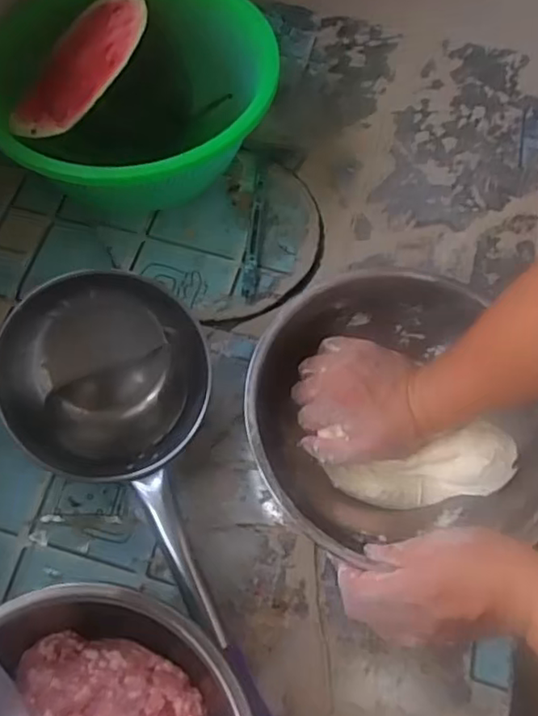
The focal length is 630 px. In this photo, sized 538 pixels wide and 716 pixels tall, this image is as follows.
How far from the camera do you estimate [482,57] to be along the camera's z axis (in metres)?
0.739

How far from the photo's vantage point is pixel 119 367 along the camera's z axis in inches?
21.30

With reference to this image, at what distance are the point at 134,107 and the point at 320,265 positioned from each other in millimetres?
227

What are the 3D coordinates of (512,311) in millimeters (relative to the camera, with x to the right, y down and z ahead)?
(139, -30, 378)

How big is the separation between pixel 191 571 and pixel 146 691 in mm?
79

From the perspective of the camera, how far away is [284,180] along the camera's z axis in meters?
0.648

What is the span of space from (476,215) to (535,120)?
15.1cm

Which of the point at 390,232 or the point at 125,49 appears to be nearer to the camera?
the point at 125,49

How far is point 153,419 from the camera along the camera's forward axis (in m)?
0.513

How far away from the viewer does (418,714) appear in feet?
1.561

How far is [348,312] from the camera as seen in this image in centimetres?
55.4

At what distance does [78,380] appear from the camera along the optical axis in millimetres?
532

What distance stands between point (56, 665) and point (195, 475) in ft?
0.560

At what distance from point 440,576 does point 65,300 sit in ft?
1.121

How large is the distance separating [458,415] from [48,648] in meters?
0.332

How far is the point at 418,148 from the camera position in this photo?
0.685m

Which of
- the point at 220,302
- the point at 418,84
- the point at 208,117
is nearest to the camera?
the point at 220,302

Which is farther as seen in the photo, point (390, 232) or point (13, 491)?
point (390, 232)

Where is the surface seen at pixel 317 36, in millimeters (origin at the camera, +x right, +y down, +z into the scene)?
(54, -394, 744)

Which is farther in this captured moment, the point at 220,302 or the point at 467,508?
the point at 220,302

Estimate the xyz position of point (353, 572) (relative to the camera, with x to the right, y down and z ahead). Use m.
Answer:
(0.051, 0.136, 0.420)

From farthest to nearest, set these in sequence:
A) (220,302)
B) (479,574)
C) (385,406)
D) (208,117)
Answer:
(208,117), (220,302), (385,406), (479,574)

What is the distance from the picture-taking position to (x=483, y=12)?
2.779 feet
